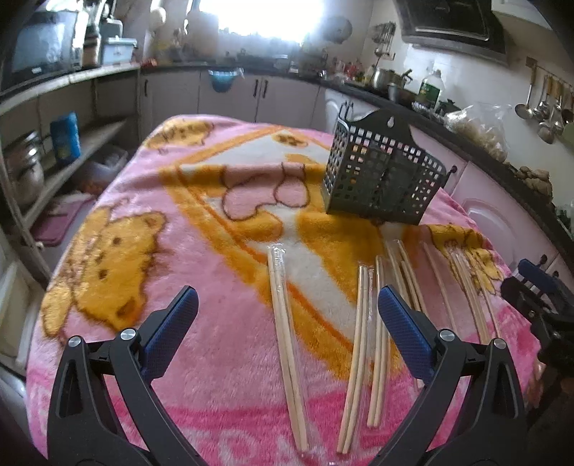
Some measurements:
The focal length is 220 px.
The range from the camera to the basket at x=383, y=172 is 27.1 centimetres.
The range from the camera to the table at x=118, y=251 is 18.5 centimetres.
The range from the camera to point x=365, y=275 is 22.7 centimetres.
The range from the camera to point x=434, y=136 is 56.3 centimetres.
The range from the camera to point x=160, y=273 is 18.2 centimetres.
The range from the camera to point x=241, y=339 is 15.6 centimetres.
